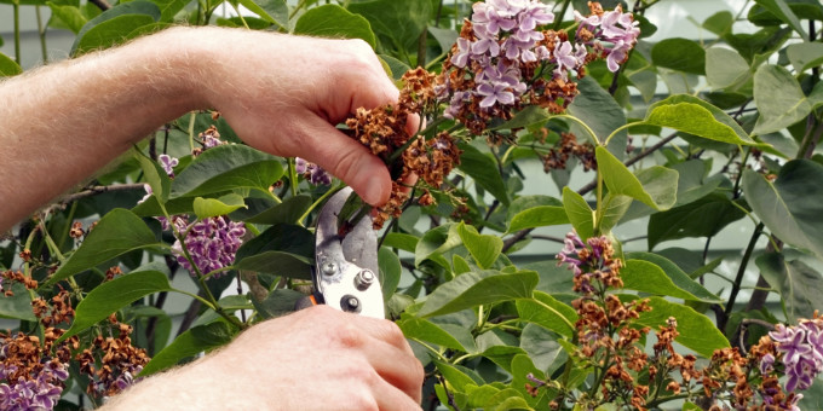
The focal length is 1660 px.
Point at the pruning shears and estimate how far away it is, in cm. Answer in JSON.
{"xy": [345, 262], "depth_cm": 123.0}
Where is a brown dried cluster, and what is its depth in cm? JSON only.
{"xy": [402, 143], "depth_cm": 115.5}
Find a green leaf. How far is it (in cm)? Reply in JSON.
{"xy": [478, 291], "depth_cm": 109.8}
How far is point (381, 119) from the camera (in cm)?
113.8
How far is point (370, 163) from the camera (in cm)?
114.6
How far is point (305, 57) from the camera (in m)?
1.206
